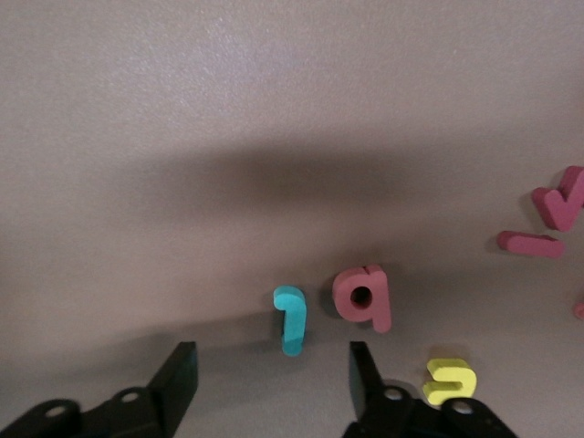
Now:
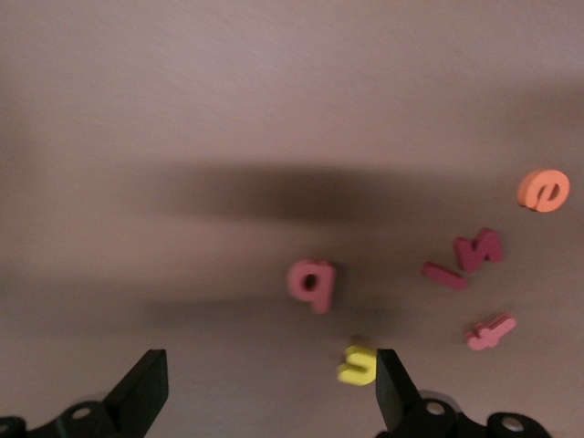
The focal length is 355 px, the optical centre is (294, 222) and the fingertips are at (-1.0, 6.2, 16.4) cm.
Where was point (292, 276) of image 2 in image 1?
[339, 295]
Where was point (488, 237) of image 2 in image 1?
[580, 178]
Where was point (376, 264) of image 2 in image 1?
[438, 251]
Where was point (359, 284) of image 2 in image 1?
[423, 281]
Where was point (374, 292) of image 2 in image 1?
[445, 286]
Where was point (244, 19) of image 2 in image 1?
out of view
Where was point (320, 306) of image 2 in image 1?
[382, 322]
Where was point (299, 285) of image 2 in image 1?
[351, 303]
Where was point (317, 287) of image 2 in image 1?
[372, 301]
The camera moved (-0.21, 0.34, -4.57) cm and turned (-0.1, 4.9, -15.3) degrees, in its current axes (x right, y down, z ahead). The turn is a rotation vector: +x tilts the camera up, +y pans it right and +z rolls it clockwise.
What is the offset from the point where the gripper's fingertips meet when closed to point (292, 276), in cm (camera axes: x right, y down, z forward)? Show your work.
In image 1: (339, 295)
Lens distortion: small
Corrected for the turn = (339, 295) rotated by (0.1, -4.9, 15.3) degrees = (288, 299)
Parallax in y = 299 - 276 = 23 px
Pixels from centre = 299 - 222 = 77 px
Depth = (focal length × move down - pixels from centre × move ahead) / parallax = (355 × 0.34 - 77 × (-4.57)) / 23 = (120.7 - (-351.89)) / 23 = 472.59 / 23 = 20.5 cm
Right of the camera = (x - centre x) × depth / focal length = (292 - 294) × 20.5 / 355 = -0.1 cm
Down from the camera = (y - centre y) × depth / focal length = (276 - 222) × 20.5 / 355 = 3.1 cm
Offset = (right, down, depth) - fingertips = (-0.1, 3.1, 20.5) - (-1.0, 6.2, 16.4) = (0.9, -3.1, 4.1) cm
Between the fingers? no
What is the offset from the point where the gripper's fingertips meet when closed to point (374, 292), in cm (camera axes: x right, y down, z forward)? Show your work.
In image 1: (445, 286)
Lens distortion: small
Corrected for the turn = (445, 286) rotated by (0.1, -4.9, 15.3) degrees = (389, 316)
Parallax in y = 316 - 292 = 24 px
Pixels from centre = 316 - 222 = 94 px
Depth = (focal length × move down - pixels from centre × move ahead) / parallax = (355 × 0.34 - 94 × (-4.57)) / 24 = (120.7 - (-429.58)) / 24 = 550.28 / 24 = 22.9 cm
Right of the camera = (x - centre x) × depth / focal length = (374 - 294) × 22.9 / 355 = 5.2 cm
Down from the camera = (y - centre y) × depth / focal length = (292 - 222) × 22.9 / 355 = 4.5 cm
Offset = (right, down, depth) - fingertips = (5.2, 4.5, 22.9) - (-1.0, 6.2, 16.4) = (6.2, -1.7, 6.5) cm
Between the fingers? no
